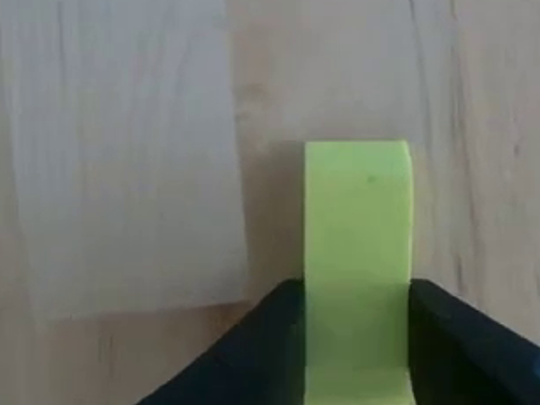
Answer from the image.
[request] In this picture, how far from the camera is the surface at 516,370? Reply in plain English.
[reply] Its depth is about 67 mm.
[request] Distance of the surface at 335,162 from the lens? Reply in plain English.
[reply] About 91 mm.
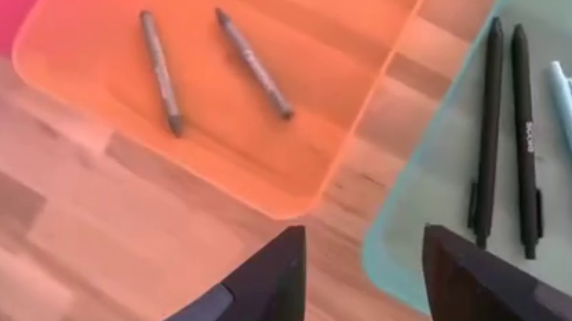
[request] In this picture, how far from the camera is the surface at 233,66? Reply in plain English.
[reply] Its depth is about 306 mm.
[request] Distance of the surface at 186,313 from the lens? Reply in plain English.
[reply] About 66 mm.
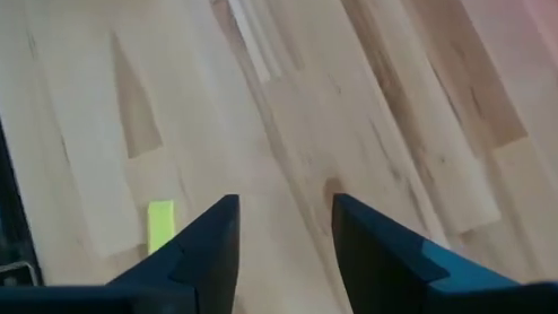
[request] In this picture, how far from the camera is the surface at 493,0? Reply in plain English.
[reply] Its depth is about 302 mm.
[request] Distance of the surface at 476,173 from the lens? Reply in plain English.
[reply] About 289 mm.
